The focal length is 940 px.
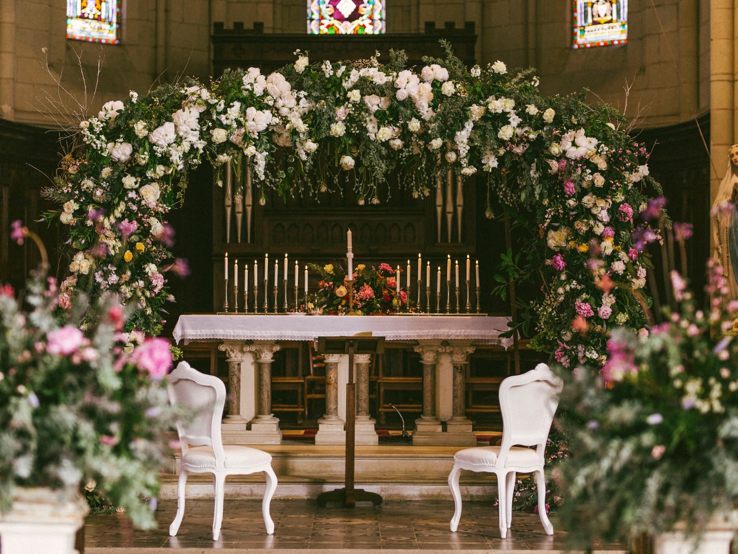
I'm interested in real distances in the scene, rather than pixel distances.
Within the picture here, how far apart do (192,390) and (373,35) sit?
664cm

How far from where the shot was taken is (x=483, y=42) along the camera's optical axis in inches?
485

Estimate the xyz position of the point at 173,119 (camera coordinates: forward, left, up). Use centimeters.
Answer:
(651, 136, 109)

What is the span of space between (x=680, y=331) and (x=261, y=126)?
12.7 feet

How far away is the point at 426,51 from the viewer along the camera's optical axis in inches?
440

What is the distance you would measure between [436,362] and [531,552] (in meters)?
2.89

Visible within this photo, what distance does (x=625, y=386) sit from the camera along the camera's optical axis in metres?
3.19

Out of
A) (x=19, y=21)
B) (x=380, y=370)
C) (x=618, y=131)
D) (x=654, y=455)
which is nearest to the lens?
(x=654, y=455)

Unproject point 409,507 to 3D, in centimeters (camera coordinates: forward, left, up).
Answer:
(691, -30, -169)

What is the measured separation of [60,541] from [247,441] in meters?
4.69

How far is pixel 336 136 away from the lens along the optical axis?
6.52 m

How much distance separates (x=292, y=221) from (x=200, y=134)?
494cm

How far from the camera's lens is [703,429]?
303 centimetres

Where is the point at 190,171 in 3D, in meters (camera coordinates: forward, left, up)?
(10.95, 2.08, 1.23)

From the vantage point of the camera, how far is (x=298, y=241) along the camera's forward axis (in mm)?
11480

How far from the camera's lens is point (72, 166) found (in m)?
6.73

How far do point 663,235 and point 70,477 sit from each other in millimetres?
7732

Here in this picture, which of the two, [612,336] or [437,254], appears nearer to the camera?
[612,336]

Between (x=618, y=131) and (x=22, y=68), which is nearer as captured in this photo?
(x=618, y=131)

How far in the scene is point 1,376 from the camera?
302 cm

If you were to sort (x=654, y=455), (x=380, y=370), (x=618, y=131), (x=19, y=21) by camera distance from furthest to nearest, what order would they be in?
(x=19, y=21) > (x=380, y=370) > (x=618, y=131) > (x=654, y=455)

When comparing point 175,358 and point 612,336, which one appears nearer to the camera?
point 612,336

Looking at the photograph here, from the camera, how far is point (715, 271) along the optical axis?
3356 millimetres
